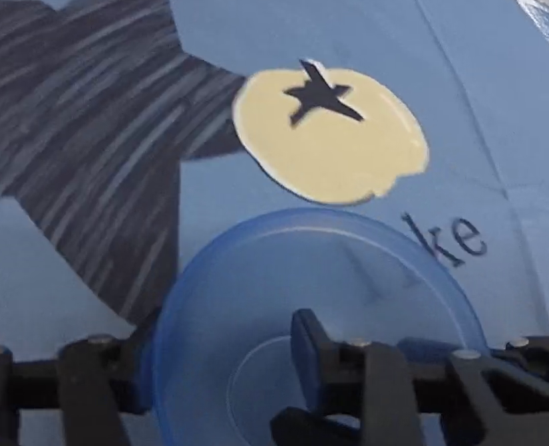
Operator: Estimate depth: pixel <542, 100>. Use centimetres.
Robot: Maybe 34.0 centimetres.
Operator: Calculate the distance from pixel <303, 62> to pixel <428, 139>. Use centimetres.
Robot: Just about 8.4 centimetres.
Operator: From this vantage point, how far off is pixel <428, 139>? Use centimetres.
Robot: I'd estimate 26.8 centimetres.
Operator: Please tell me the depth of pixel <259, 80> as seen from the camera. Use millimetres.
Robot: I'd estimate 257 millimetres.
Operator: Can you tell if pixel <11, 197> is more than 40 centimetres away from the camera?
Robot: nope
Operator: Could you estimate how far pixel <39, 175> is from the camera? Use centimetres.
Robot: About 19.0 centimetres.
